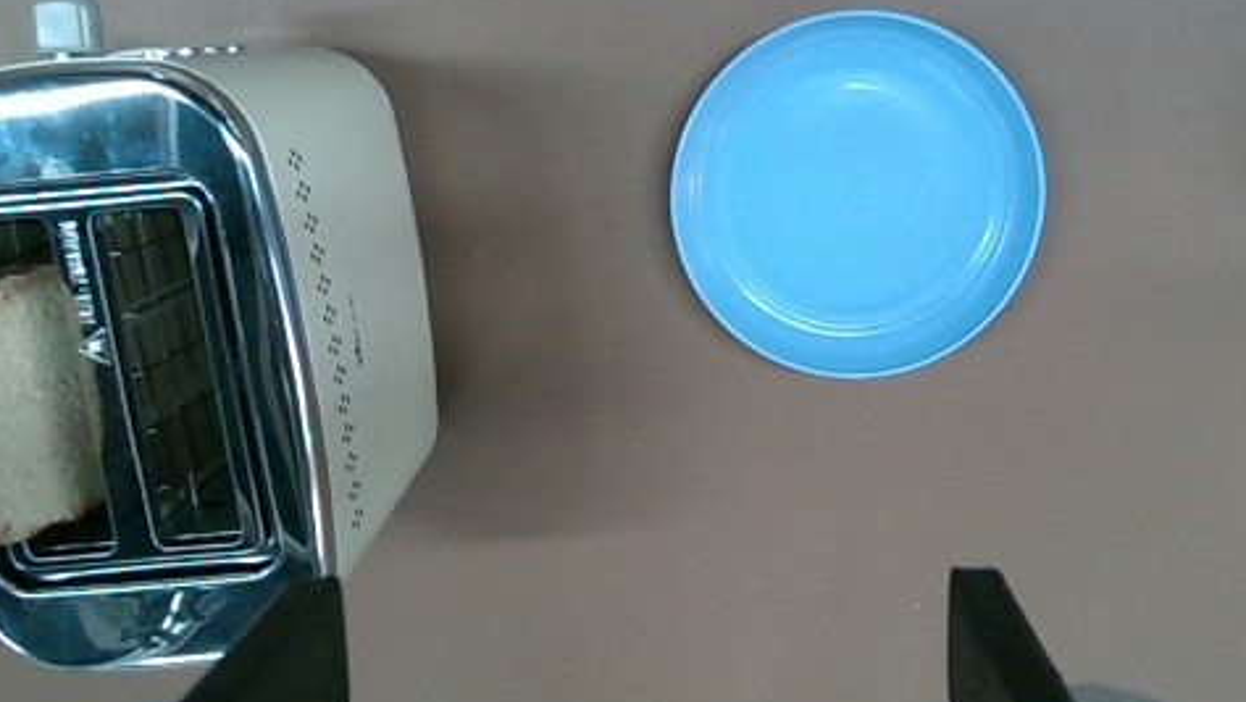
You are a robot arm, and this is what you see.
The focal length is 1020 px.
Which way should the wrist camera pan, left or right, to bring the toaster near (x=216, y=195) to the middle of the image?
left
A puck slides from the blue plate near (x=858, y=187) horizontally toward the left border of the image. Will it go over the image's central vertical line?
yes
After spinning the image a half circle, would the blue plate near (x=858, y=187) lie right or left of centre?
left
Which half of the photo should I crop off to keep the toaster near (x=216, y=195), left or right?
right
